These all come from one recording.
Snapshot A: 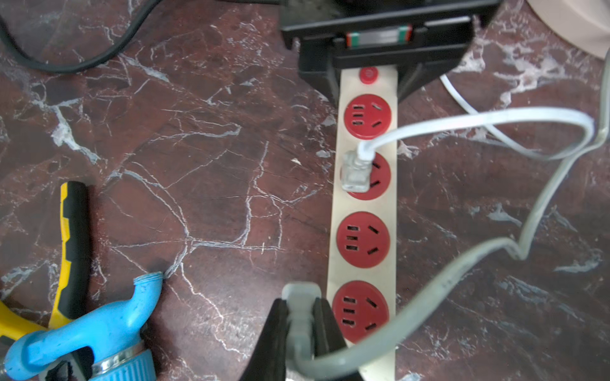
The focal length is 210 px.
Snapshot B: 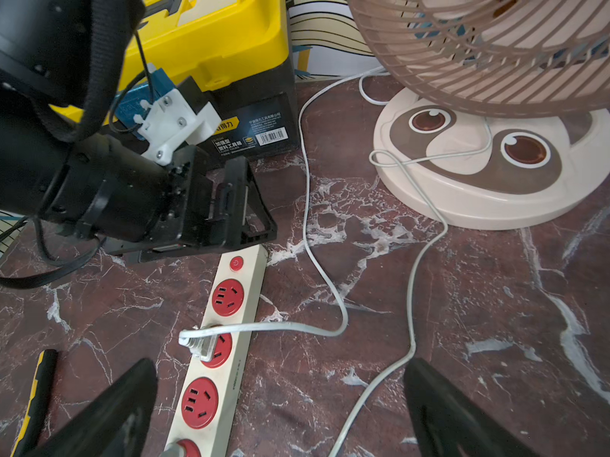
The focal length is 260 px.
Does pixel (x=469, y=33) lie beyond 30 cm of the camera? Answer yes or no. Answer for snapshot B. no
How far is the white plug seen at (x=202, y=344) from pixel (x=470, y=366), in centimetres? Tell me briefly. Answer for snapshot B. Close to 23 cm.
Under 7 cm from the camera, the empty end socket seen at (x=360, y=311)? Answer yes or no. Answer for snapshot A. no
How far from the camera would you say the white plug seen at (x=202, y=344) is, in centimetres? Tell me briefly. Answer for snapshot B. Approximately 23 cm.
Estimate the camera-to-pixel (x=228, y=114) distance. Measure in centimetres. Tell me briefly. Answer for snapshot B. It's 31 cm away.
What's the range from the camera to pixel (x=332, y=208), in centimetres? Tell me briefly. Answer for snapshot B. It's roughly 32 cm from the lens.
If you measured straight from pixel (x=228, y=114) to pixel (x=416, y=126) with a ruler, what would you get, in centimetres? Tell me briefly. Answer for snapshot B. Straight line: 23 cm.
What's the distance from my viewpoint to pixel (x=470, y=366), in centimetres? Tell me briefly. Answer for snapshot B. About 23 cm from the camera.
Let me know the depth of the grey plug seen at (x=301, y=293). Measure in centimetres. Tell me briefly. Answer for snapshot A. It's about 10 cm away.
